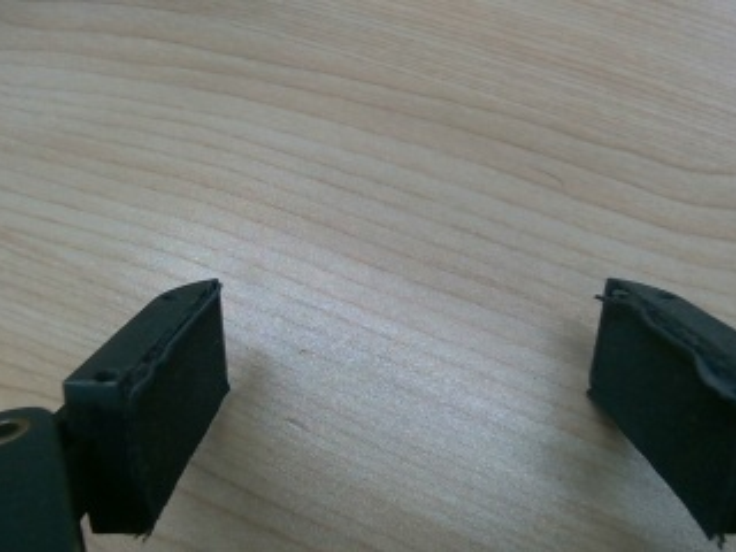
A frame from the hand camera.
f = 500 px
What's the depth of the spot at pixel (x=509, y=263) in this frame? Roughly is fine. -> I'd estimate 5 inches.
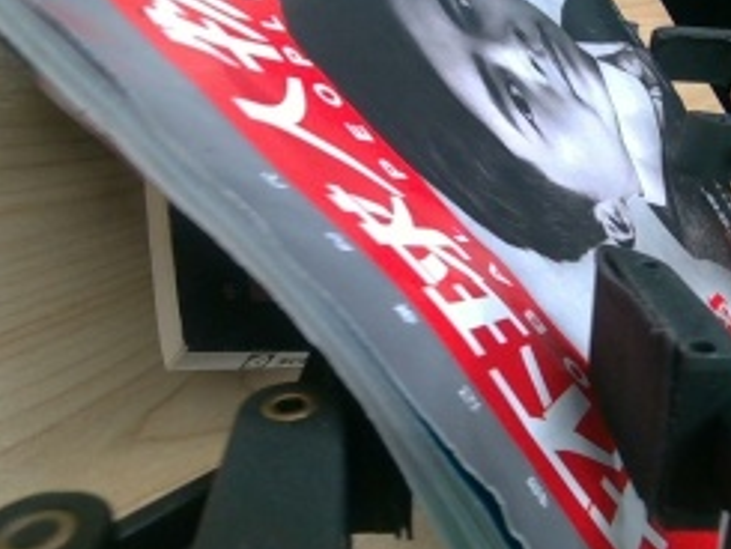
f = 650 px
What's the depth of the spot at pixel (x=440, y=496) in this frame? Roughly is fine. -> I'd estimate 3 inches.
